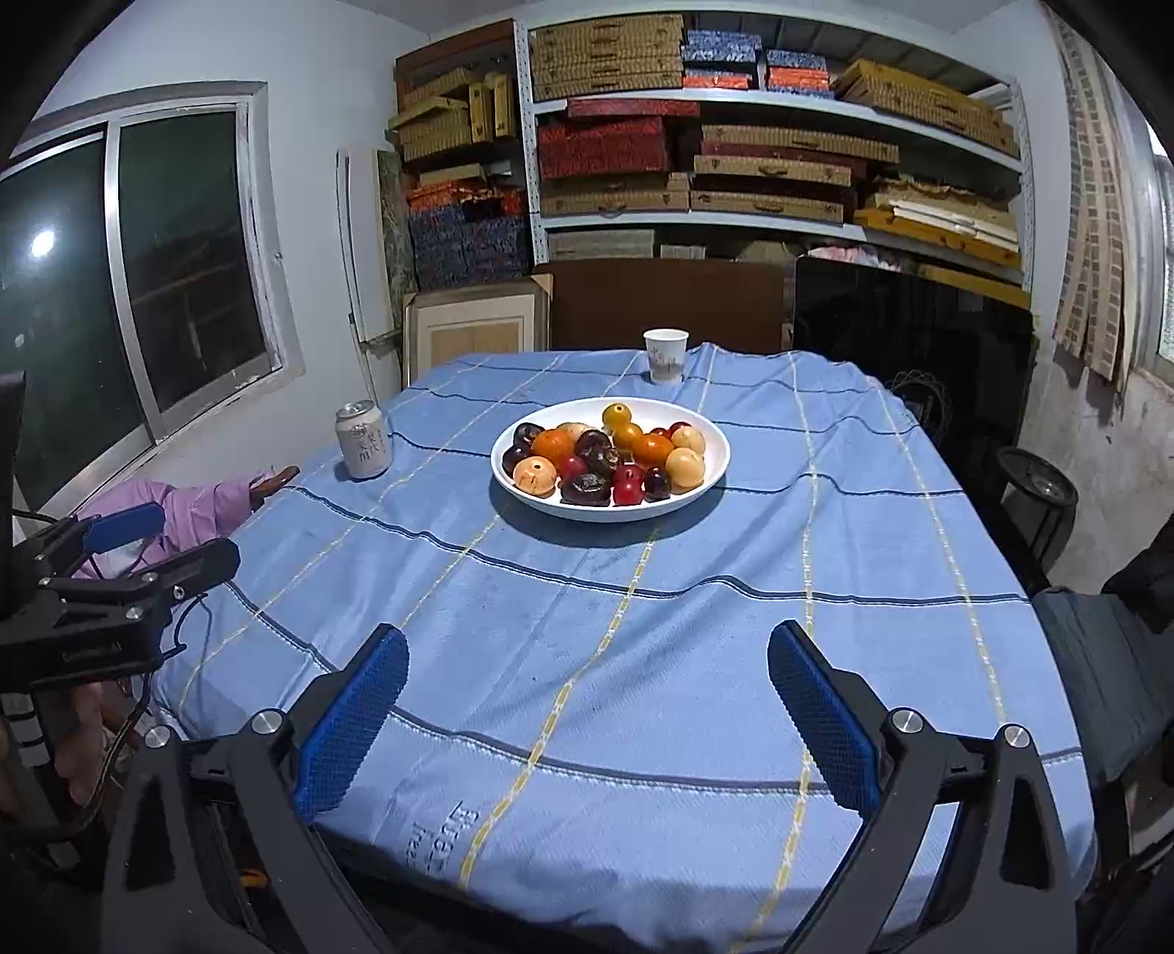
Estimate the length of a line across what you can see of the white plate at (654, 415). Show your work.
Real size ~ 25.4 cm
Opposite edges: (491, 459), (728, 459)
Size in the image = 728 - 491 = 237 px
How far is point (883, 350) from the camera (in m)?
1.22
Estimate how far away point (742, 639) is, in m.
0.30
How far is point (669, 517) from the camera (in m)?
0.43
